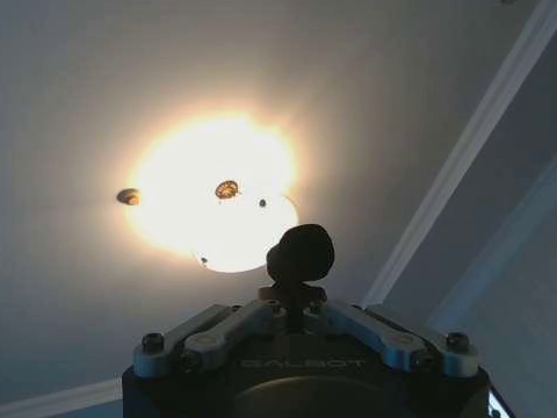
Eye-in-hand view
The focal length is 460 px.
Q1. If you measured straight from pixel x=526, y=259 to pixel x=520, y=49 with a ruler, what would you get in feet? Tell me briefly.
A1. Roughly 6.1 ft in a straight line.

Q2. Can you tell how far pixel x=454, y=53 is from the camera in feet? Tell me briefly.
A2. Close to 5.5 ft.

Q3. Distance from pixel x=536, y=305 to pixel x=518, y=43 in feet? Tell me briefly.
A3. 6.8 ft

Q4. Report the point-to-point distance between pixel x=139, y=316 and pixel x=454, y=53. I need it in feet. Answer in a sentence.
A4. I'd say 4.7 ft.

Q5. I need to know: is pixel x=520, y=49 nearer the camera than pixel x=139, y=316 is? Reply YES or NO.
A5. NO.

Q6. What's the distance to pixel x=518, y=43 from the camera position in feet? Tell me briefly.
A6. About 5.9 ft.

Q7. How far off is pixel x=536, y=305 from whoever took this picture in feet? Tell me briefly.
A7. Somewhere near 10.4 ft.

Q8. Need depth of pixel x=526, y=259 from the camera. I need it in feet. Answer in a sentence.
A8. It's roughly 10.5 ft from the lens.

